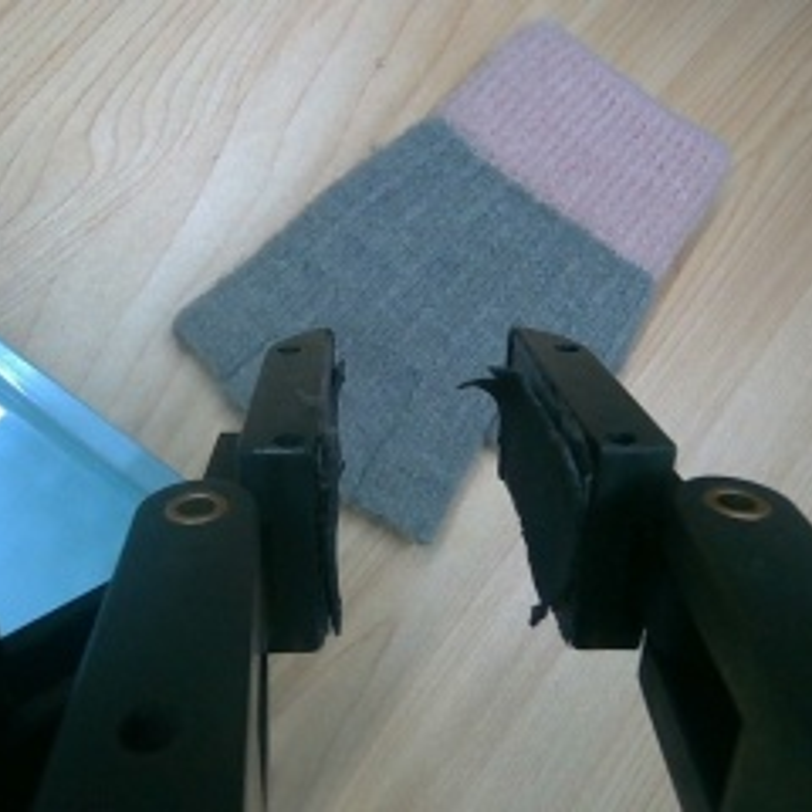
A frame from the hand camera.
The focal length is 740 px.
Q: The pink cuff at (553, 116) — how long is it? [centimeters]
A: 8.1
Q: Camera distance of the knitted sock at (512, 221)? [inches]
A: 8.5
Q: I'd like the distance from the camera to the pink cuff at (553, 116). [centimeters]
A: 22.1
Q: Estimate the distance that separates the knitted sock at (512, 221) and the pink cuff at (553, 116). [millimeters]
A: 36
